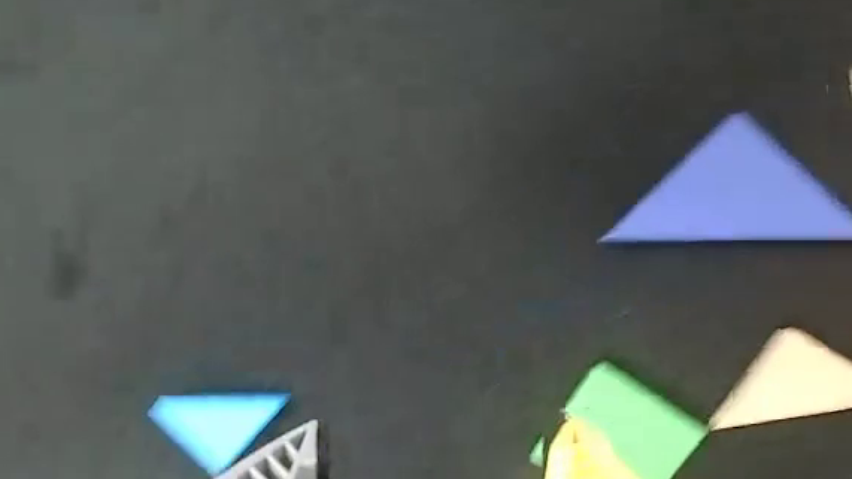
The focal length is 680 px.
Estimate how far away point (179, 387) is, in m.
0.239
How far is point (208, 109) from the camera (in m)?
0.224
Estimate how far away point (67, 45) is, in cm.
23.1
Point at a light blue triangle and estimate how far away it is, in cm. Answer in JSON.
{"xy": [218, 423], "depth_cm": 23.1}
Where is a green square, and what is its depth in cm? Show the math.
Pixel: (631, 420)
Edge pixels: (582, 381), (684, 462)
Span in the image = √((684 - 582)² + (462 - 381)²) = 130 px
Actual span ≈ 3.7 cm
Distance from the camera = focal length × actual span / span in the image = 680 × 3.7 / 130 = 19.4 cm
